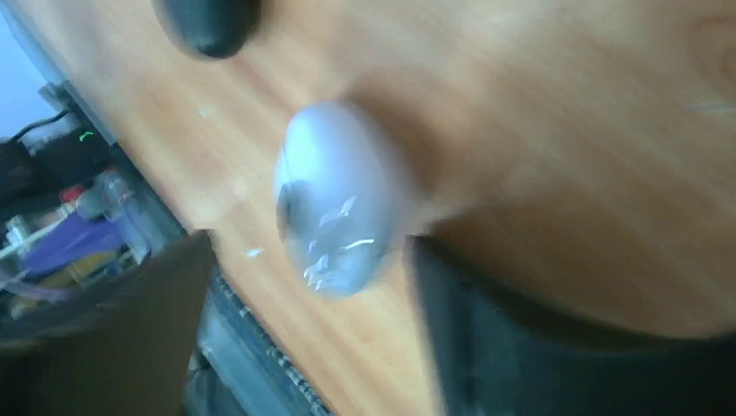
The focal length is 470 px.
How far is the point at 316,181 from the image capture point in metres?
0.127

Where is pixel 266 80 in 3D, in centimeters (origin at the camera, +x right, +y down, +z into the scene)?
(-4.1, -5.1, 18.2)

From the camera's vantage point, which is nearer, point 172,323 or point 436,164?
point 172,323

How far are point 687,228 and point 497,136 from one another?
1.64 inches

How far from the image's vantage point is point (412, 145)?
0.450 ft

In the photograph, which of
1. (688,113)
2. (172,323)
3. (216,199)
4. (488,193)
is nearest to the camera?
(688,113)

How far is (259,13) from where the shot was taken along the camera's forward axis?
0.159m

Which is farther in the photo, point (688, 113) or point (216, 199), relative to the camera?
point (216, 199)

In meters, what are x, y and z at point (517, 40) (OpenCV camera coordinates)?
(0.030, -0.034, 0.095)

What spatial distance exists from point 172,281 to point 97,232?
106.0 cm

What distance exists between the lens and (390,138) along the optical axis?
5.60 inches

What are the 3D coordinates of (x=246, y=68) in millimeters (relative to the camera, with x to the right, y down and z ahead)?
(-50, -58, 187)

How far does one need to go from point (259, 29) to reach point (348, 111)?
0.060m

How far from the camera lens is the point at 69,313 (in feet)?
0.270

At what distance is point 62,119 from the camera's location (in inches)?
21.40

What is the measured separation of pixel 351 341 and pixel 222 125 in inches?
5.44

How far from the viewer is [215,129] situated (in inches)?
10.00

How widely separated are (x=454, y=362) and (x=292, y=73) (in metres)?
0.112

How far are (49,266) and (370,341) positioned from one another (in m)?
0.981

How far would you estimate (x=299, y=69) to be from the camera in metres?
0.159

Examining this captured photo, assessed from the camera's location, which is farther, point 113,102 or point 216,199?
point 113,102

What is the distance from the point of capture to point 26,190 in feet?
1.584

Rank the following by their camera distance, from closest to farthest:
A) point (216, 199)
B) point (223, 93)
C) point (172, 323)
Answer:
point (172, 323), point (223, 93), point (216, 199)
